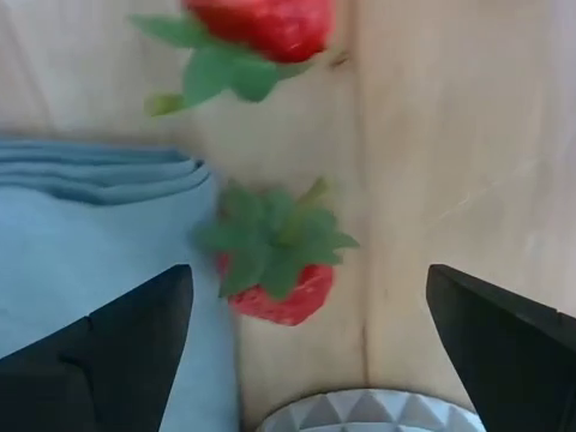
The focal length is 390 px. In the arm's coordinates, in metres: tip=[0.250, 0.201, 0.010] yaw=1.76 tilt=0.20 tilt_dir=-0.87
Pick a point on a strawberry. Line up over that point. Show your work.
Strawberry: at (276, 270)
Where the gripper would land: (322, 280)
Error right in the picture ≈ -0.012 m
Error up in the picture ≈ 0.007 m
Picture right, in the arm's axes = (cos(yaw), sin(yaw)) = (cos(1.76), sin(1.76)) = (-0.188, 0.982)
Picture up, in the arm's axes = (-sin(yaw), cos(yaw)) = (-0.982, -0.188)
Move = error right × picture right + error up × picture up = -0.012 × (-0.188, 0.982) + 0.007 × (-0.982, -0.188) = (-0.005, -0.013) m
Target = tip + move = (0.250, 0.201) + (-0.005, -0.013) = (0.245, 0.188) m
Length of the move = √((-0.005)² + (-0.013)²) = 0.014 m
Lined up before the move (within 0.02 m)? 0.014 < 0.02, so yes
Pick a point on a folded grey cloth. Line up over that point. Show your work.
Folded grey cloth: at (34, 240)
Where the gripper would land: (322, 280)
Error right in the picture ≈ -0.080 m
Error up in the picture ≈ 0.010 m
Picture right, in the arm's axes = (cos(yaw), sin(yaw)) = (cos(1.76), sin(1.76)) = (-0.188, 0.982)
Picture up, in the arm's axes = (-sin(yaw), cos(yaw)) = (-0.982, -0.188)
Move = error right × picture right + error up × picture up = -0.080 × (-0.188, 0.982) + 0.010 × (-0.982, -0.188) = (0.005, -0.080) m
Target = tip + move = (0.250, 0.201) + (0.005, -0.080) = (0.255, 0.121) m
Length of the move = √(0.005² + (-0.080)²) = 0.080 m
Lined up before the move (within 0.02 m)? 0.080 ≥ 0.02, so no
